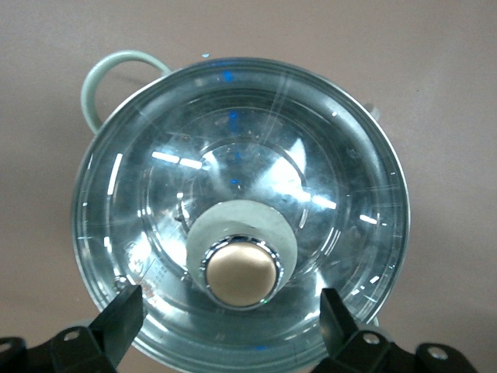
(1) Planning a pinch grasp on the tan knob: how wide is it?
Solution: 3.5 cm
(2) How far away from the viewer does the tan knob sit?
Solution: 15.1 cm
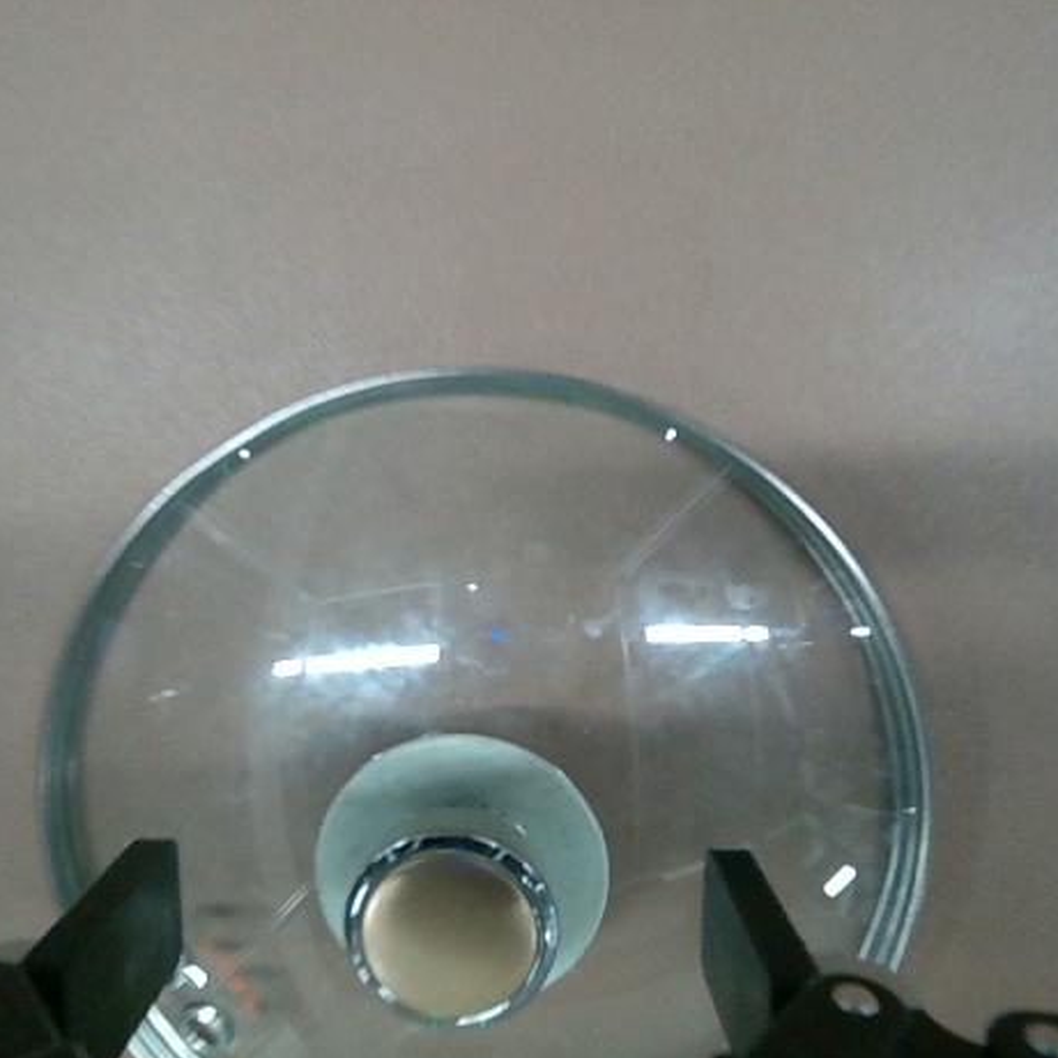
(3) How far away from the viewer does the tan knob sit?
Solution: 18.1 cm
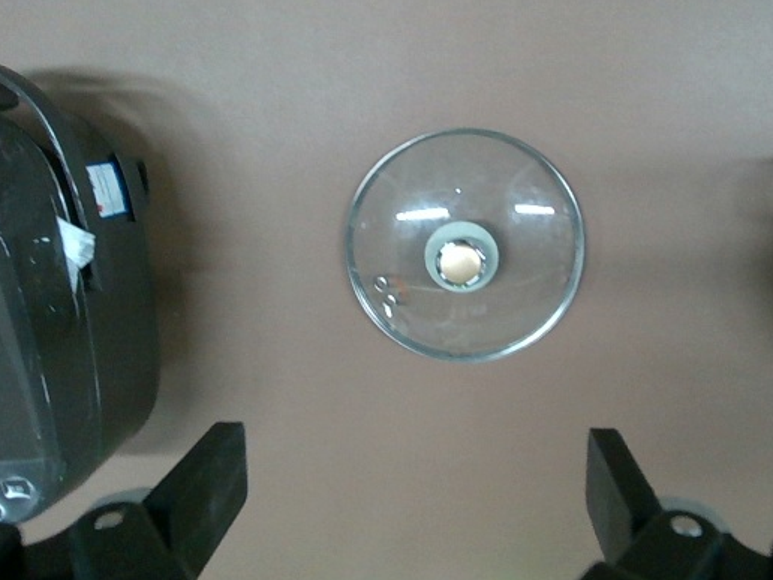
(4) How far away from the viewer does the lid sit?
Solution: 52.4 cm
